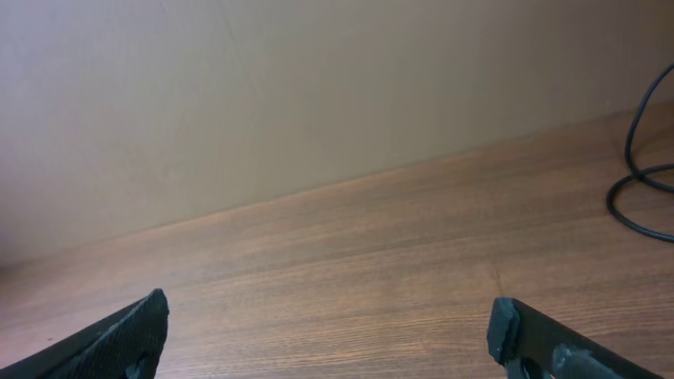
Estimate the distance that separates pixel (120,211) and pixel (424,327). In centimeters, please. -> 70.9 centimeters
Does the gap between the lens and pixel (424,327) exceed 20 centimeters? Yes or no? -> Yes
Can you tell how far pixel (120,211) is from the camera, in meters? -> 0.745 meters
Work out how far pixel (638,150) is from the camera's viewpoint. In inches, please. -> 17.0 inches
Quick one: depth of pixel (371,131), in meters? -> 0.601 meters
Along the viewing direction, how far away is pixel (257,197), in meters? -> 0.690 meters
